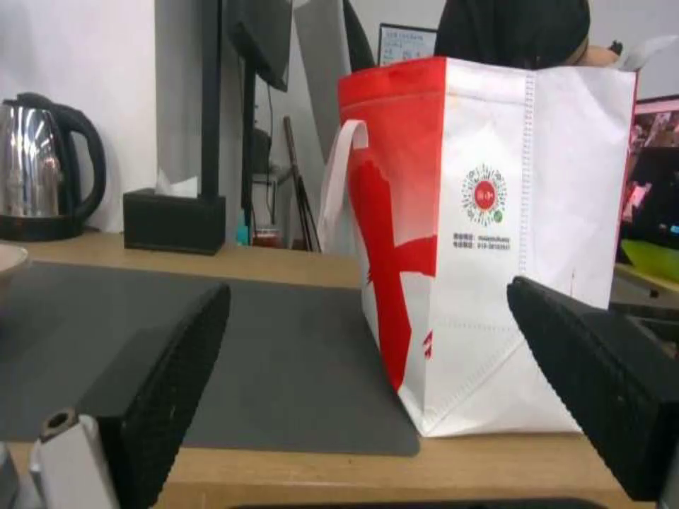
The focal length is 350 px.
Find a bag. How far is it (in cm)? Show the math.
Position in the image: (482, 172)
Opposite edges: (319, 228), (614, 264)
Apparent size = sqrt((614 - 319)^2 + (264 - 228)^2) = 297 px
Actual size: about 30.1 cm
Depth = focal length * actual size / apparent size = 350 * 30.1 / 297 = 35.5 cm
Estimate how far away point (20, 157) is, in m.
0.719
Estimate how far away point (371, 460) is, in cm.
31.8
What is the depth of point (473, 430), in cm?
35.1
